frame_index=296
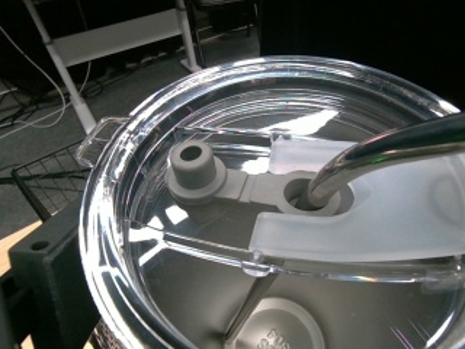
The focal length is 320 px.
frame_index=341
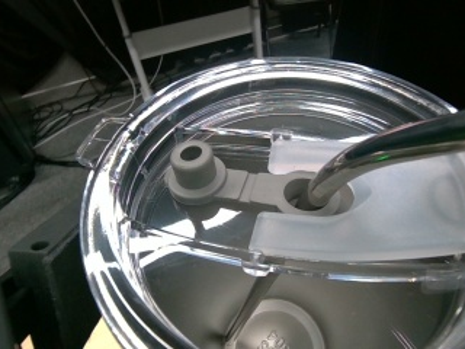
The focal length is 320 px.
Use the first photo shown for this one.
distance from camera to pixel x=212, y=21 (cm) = 244
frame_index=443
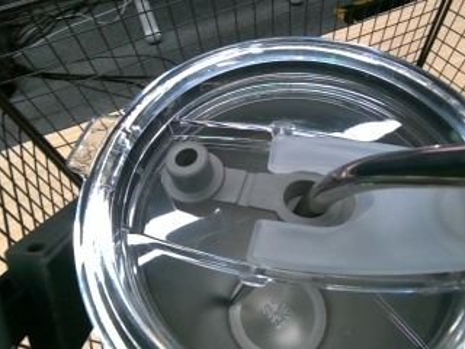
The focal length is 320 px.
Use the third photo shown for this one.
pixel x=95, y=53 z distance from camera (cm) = 152
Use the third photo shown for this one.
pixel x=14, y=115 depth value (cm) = 18
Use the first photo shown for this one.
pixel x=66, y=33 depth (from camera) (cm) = 182
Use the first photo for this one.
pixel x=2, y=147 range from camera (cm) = 171
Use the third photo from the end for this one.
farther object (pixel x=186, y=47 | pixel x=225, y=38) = pixel x=225, y=38
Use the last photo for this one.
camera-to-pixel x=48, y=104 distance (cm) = 134
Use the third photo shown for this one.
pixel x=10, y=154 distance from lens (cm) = 33
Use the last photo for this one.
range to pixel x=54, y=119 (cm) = 128
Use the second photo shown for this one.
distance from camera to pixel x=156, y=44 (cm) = 188
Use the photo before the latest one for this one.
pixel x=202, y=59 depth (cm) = 228
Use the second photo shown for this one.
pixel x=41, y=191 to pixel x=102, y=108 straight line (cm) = 68
